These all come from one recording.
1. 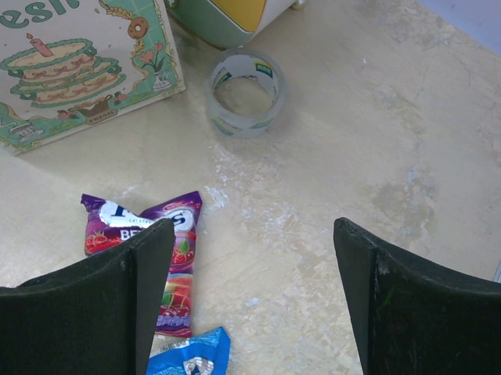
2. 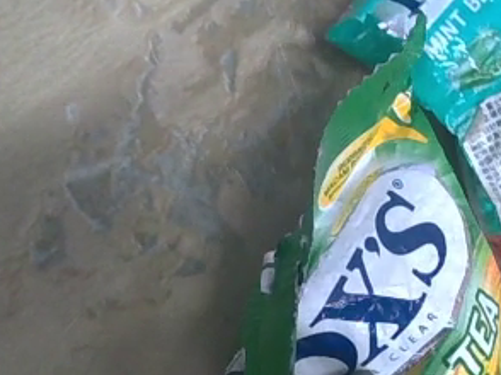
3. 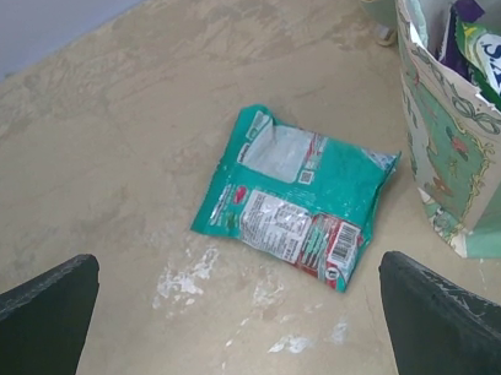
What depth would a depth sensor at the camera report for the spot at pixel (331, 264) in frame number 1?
0.362 m.

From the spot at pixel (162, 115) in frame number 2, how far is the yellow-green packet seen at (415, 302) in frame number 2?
0.068 m.

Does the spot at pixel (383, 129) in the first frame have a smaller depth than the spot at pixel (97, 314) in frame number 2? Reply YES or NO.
NO.

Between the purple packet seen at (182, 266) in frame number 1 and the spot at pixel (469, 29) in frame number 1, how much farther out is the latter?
0.157 m.

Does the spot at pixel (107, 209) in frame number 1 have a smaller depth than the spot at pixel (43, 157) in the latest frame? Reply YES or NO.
YES.

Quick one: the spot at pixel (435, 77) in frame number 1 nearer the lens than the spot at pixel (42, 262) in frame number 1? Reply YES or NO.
NO.

